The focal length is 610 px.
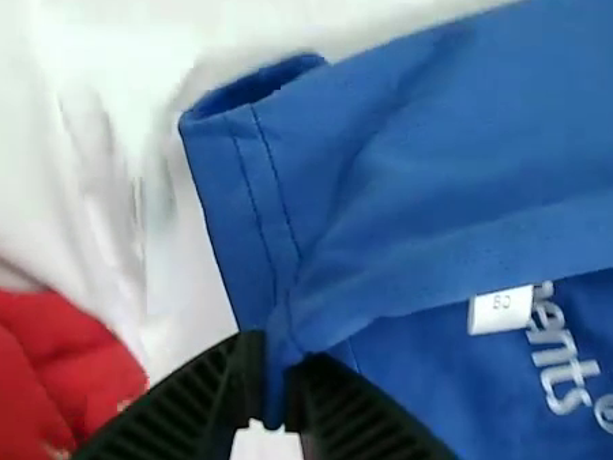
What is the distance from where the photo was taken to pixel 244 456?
0.22 meters

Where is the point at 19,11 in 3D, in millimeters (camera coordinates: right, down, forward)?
(-86, -65, 187)

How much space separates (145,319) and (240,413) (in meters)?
0.09

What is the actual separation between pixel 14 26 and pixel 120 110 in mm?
41

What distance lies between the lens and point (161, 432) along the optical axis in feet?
0.32

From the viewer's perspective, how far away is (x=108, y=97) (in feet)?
0.60

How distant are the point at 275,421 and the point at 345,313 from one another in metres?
0.03

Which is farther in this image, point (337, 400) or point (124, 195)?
point (124, 195)

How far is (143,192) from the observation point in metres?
0.18

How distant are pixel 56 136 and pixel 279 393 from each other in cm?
10.7

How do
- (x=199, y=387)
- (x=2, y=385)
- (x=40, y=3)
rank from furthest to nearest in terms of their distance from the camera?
(x=40, y=3), (x=2, y=385), (x=199, y=387)

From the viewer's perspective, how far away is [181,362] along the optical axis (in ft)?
0.71

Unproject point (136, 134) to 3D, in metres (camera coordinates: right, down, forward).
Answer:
(-0.049, -0.028, 0.181)

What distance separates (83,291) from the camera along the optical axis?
0.604 feet

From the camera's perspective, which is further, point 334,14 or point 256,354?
point 334,14

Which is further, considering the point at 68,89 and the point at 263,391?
the point at 68,89

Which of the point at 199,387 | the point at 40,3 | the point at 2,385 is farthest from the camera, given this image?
the point at 40,3

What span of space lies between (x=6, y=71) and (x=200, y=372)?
0.12 meters

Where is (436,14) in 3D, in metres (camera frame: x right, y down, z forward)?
(0.039, -0.065, 0.190)

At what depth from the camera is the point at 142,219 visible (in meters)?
0.18

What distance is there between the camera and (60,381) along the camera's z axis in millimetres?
173

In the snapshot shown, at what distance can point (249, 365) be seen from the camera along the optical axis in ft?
0.40
